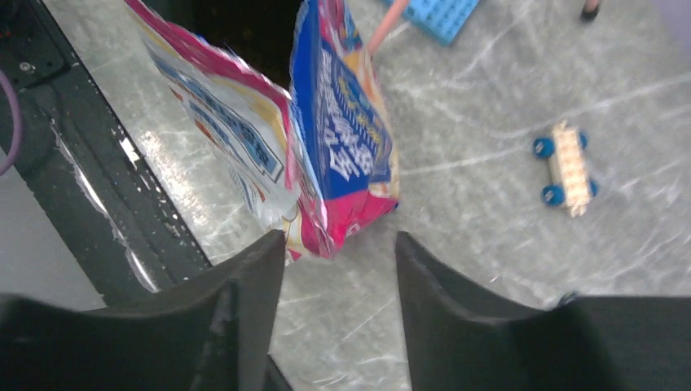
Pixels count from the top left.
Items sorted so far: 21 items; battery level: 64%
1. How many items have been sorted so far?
21 items
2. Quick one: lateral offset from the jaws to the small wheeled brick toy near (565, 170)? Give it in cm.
right: 27.5 cm
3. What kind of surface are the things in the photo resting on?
A grey, marble-patterned surface
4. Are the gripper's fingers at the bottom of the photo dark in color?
Yes, they are dark.
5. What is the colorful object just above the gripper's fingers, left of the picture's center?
It is a shiny, crinkly snack-style bag in blue, pink and white.
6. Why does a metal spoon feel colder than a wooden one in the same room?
Metal conducts heat away from your hand faster than wood does.
